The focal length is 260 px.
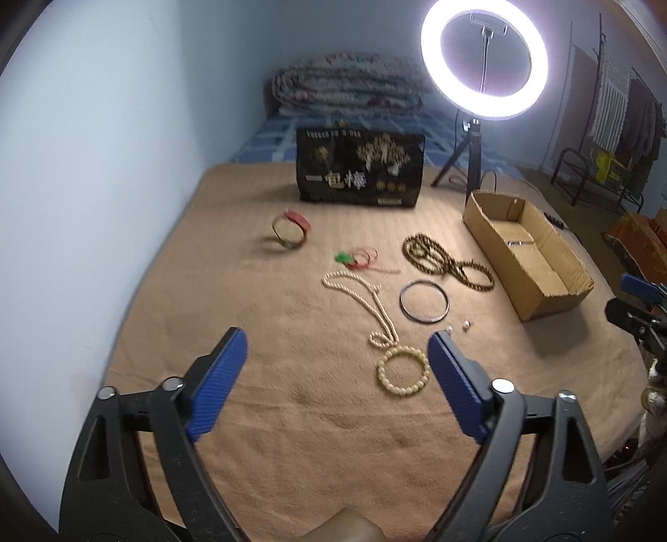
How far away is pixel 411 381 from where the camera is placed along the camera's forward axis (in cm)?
25.4

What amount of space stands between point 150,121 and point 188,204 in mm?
214

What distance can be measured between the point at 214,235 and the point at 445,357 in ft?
1.39

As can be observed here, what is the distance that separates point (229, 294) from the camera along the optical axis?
331 mm

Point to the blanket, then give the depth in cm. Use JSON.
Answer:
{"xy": [292, 417], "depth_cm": 22.6}

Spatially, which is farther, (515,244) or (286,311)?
(515,244)

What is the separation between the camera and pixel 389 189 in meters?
0.46

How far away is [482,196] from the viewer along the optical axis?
433 mm

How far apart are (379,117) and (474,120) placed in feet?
2.52

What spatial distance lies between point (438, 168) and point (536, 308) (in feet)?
1.59

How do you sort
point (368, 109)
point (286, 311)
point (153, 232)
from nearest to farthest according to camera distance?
point (286, 311), point (153, 232), point (368, 109)

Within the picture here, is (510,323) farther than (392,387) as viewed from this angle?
Yes

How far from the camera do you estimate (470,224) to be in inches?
17.11

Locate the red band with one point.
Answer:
(292,227)

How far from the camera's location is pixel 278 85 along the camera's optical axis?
914 millimetres

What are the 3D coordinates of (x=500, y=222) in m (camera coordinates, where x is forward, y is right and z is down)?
(0.460, 0.350, -0.087)

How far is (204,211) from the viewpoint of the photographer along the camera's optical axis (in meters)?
0.47

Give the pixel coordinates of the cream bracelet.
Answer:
[403,371]

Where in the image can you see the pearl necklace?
(359, 292)

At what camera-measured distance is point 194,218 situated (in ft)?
1.49

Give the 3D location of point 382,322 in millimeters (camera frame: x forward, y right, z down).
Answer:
(305, 59, 71)
